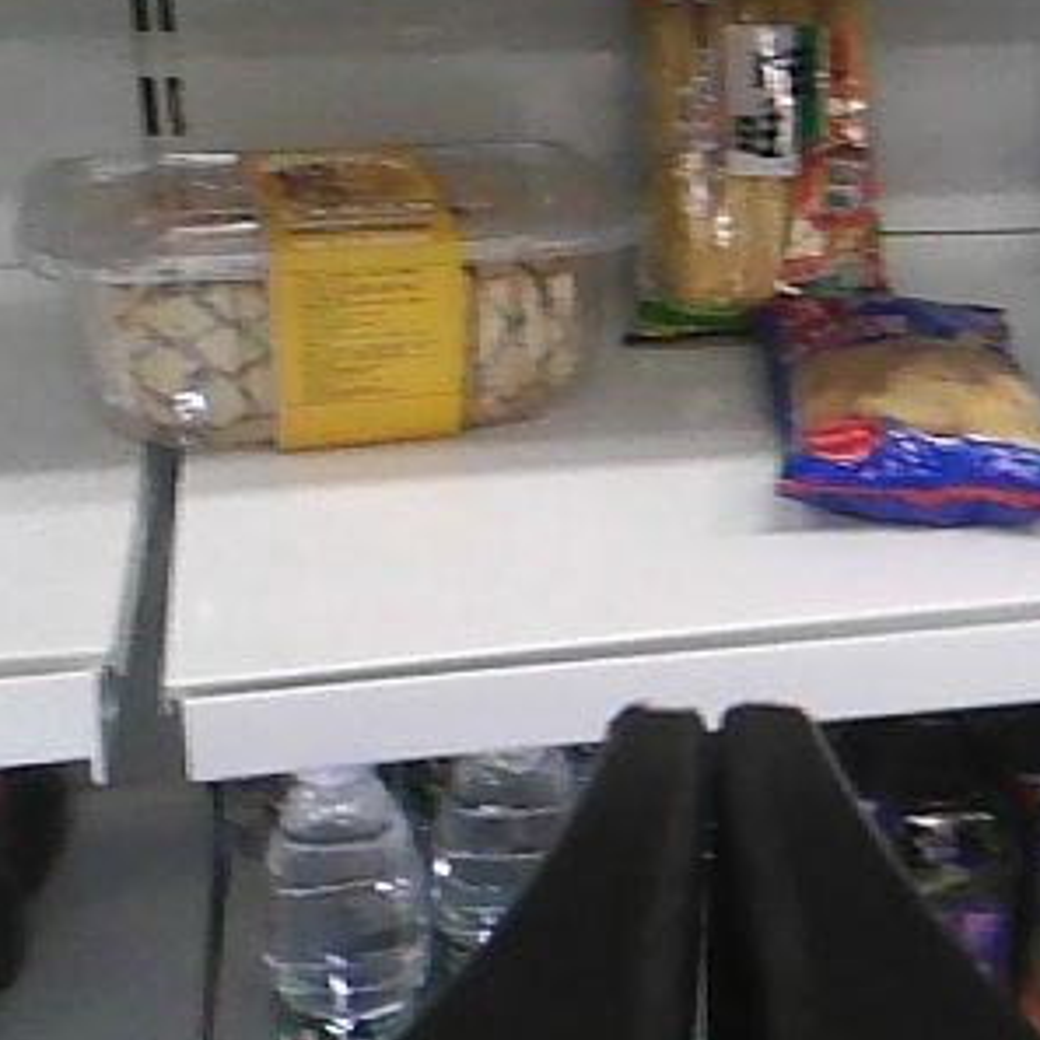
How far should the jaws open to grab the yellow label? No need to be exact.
71 mm

